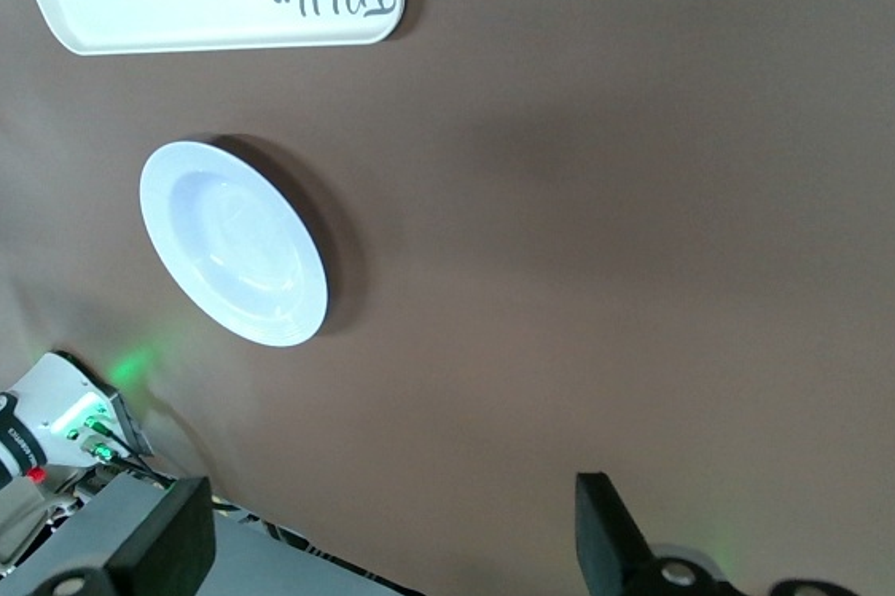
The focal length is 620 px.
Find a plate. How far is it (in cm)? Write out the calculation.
Pixel: (230, 239)
Edges: (152, 154), (314, 332)
Apparent size = sqrt((314 - 152)^2 + (332 - 154)^2) = 241 px
Actual size ≈ 21.6 cm
Depth = focal length * actual size / apparent size = 620 * 21.6 / 241 = 55.6 cm
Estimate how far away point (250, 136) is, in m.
0.529
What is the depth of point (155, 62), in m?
0.537
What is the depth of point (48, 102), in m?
0.643
